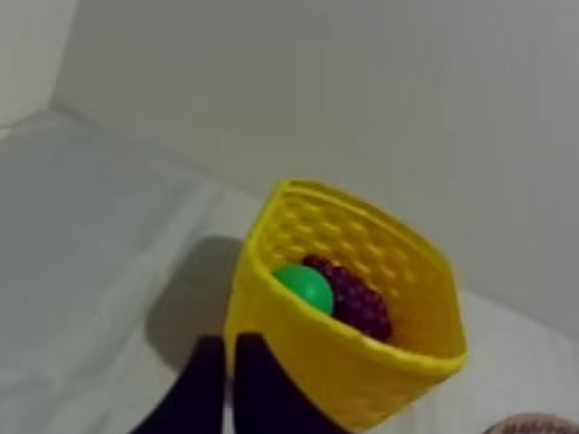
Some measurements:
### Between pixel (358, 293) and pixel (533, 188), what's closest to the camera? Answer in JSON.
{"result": "pixel (358, 293)"}

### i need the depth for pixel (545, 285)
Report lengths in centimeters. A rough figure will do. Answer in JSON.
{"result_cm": 76}

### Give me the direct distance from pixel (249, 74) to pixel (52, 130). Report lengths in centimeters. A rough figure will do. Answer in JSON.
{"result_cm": 27}

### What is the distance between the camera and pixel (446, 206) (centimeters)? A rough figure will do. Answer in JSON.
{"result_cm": 73}

